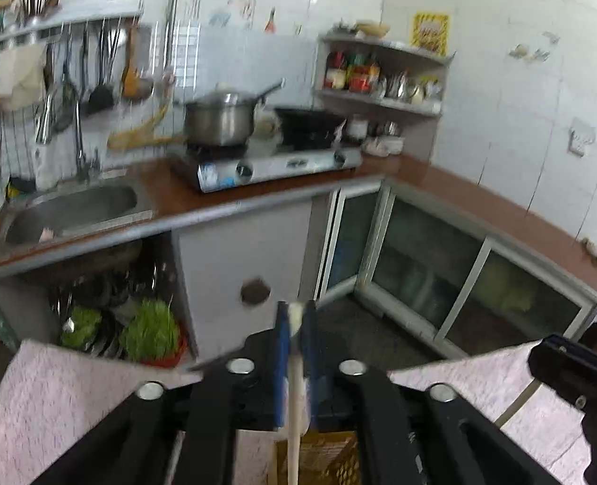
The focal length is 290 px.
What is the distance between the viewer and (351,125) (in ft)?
5.25

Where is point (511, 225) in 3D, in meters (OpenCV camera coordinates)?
(0.862, -0.064, 0.951)

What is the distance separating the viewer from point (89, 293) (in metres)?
0.91

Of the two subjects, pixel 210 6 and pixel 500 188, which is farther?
pixel 500 188

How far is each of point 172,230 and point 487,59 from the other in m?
1.70

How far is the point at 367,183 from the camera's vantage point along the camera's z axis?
46.41 inches

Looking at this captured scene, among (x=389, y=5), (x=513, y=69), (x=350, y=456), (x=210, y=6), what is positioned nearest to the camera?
(x=350, y=456)

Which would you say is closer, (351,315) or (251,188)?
(251,188)

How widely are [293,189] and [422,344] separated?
3.464 feet

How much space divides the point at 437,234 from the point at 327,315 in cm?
69.8

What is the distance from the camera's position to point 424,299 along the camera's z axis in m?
1.28

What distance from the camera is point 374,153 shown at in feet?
5.05

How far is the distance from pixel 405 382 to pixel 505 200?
1334 mm

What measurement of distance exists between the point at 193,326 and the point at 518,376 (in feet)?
3.18

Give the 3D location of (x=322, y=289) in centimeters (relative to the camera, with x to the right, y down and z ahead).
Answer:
(11.4, 22.1, 135.9)

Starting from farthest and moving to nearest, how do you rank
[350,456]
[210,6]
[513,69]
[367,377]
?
[513,69], [210,6], [350,456], [367,377]

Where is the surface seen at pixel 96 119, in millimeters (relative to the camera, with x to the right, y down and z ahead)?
(-753, -457, 828)

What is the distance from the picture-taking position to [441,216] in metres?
1.07

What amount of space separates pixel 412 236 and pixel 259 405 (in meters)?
1.29

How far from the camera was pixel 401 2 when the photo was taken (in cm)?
131.5

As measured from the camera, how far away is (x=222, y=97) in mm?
812

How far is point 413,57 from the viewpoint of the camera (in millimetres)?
1358

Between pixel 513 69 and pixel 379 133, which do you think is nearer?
pixel 513 69
